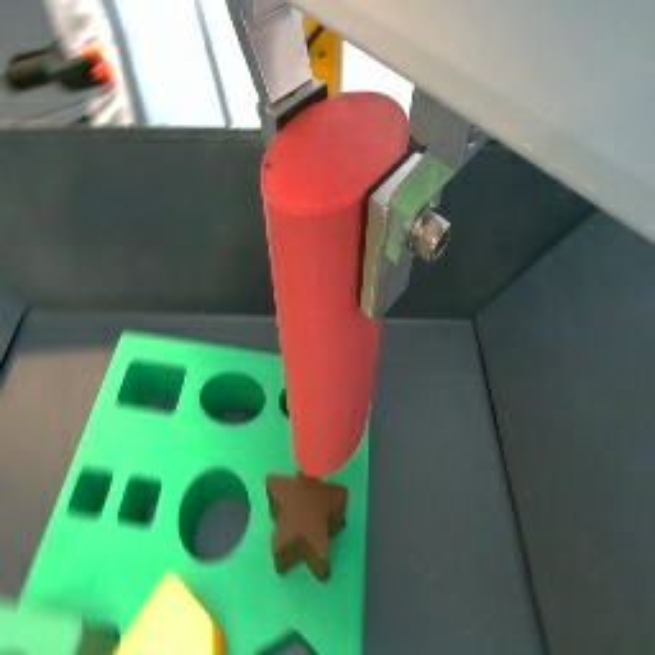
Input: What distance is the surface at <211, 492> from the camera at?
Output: The camera is 330 mm from the surface at <211, 492>.
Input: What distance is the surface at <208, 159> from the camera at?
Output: The camera is 360 mm from the surface at <208, 159>.
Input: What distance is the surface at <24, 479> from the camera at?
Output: The camera is 350 mm from the surface at <24, 479>.
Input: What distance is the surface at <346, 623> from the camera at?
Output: The camera is 264 mm from the surface at <346, 623>.
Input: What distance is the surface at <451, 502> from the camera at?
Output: The camera is 352 mm from the surface at <451, 502>.
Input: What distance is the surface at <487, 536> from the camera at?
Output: The camera is 339 mm from the surface at <487, 536>.
